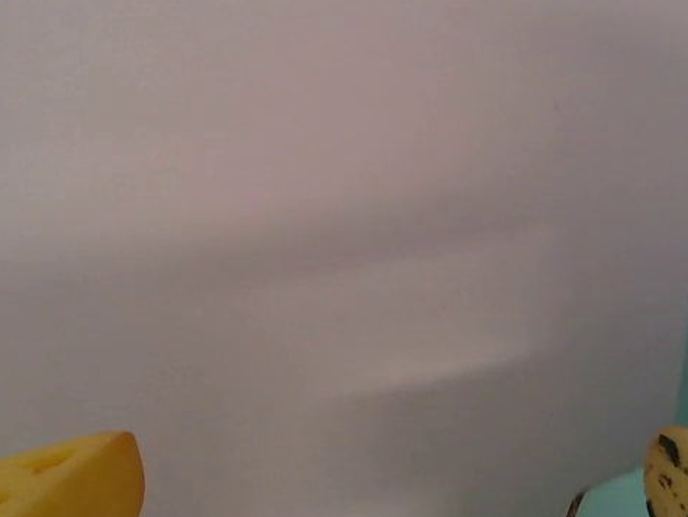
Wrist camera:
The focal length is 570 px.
From the viewpoint of this photo, pixel (383, 371) is 18 cm away.
From the lens, pixel (45, 6) is about 19 cm away.
Measured point to point, pixel (460, 44) and pixel (45, 6) are 16 cm apart.
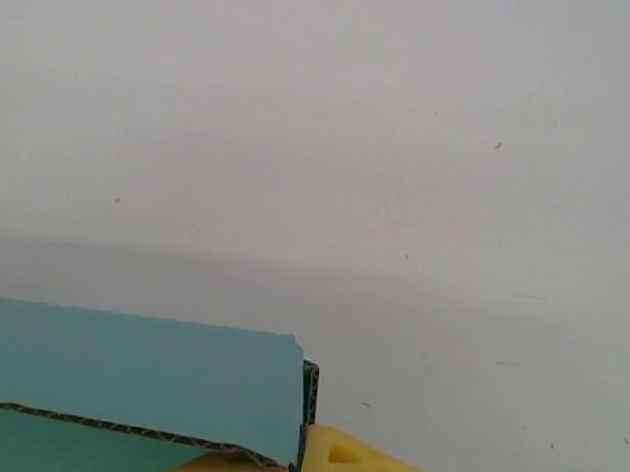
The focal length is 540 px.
From the viewpoint of this photo, pixel (150, 258) is 24 cm away.
From the lens, pixel (81, 13) is about 34 cm away.
Measured point to point, pixel (120, 55) and pixel (189, 79) are 5 cm apart.
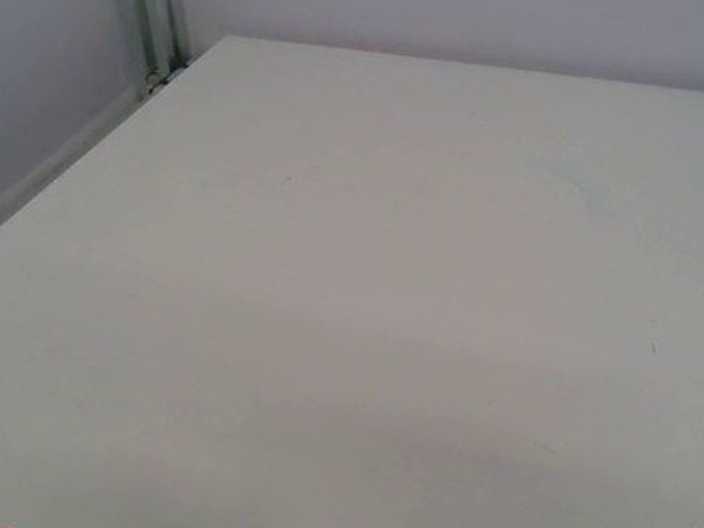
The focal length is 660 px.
From the viewpoint of this photo, pixel (168, 195) is 32 cm away.
From the lens, pixel (76, 84) is about 45 cm away.
Measured point to point, pixel (431, 399) and pixel (245, 377) are 6 cm apart.
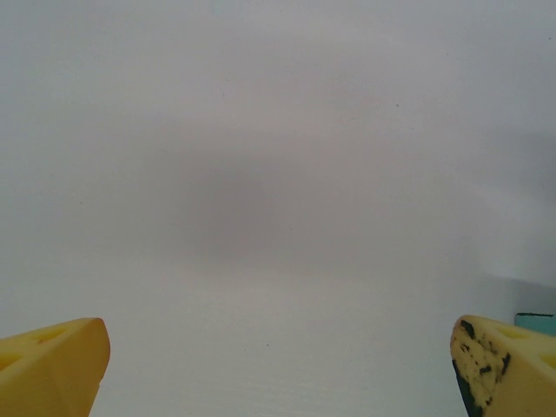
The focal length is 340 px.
From the viewpoint of this photo, pixel (503, 201) is 27 cm away.
From the lens, pixel (104, 250) is about 22 cm away.
Measured point to point, pixel (154, 113) and pixel (475, 279) are 27 cm apart.
